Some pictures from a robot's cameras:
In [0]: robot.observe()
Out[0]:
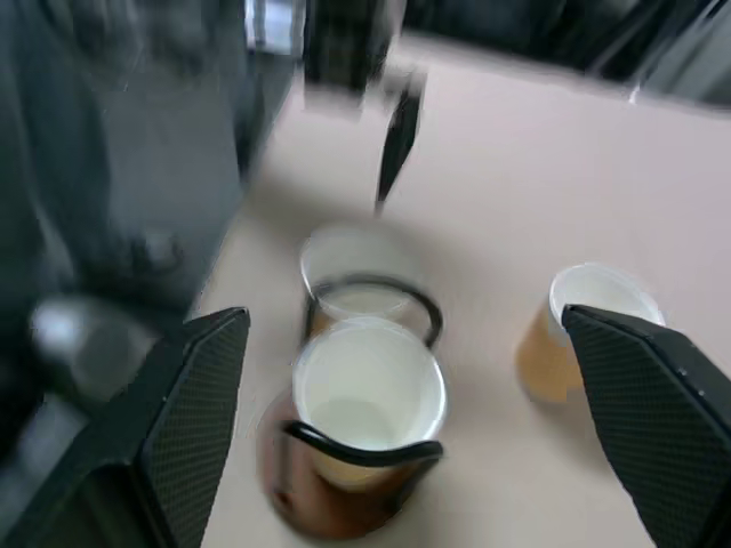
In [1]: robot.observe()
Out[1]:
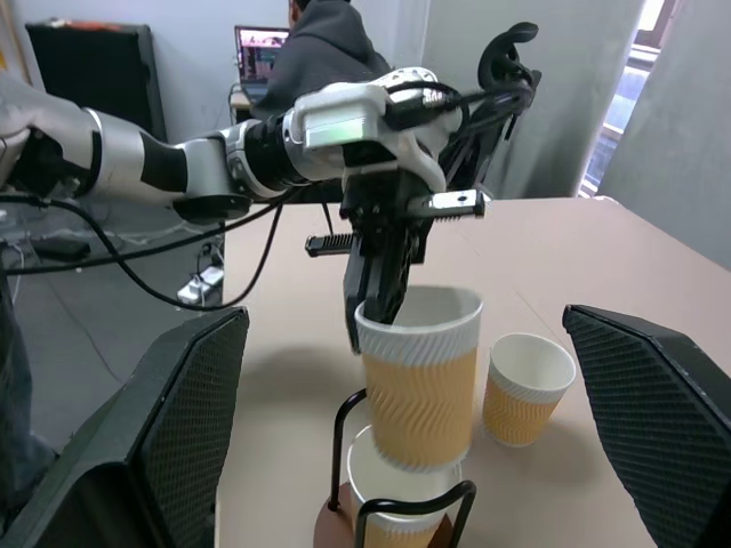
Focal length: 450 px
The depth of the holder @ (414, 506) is 248 millimetres.
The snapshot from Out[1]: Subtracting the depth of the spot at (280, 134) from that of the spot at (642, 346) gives -281 millimetres.
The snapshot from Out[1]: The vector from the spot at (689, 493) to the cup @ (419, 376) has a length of 162 millimetres.
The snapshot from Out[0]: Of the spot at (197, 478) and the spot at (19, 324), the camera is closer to the spot at (197, 478).
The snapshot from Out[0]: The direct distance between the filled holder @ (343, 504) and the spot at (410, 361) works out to 97 millimetres.
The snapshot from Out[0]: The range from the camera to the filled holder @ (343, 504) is 259 millimetres.
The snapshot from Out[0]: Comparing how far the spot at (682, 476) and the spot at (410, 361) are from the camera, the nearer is the spot at (682, 476).
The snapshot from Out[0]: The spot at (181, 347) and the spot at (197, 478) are 21 millimetres apart.
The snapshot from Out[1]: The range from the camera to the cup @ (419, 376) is 226 millimetres.
